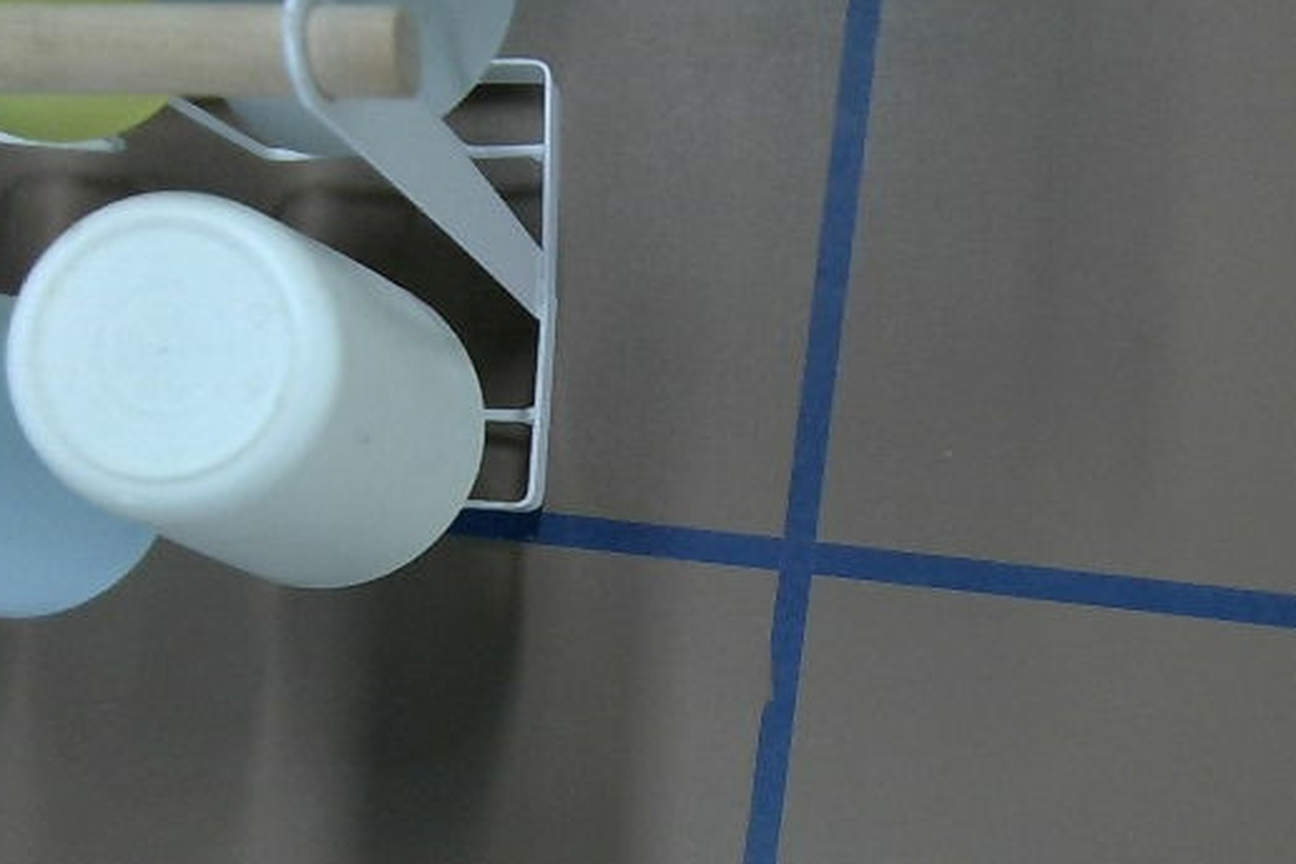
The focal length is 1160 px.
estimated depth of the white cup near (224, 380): 0.197 m
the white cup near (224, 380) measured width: 0.058 m
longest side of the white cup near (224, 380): 0.098 m
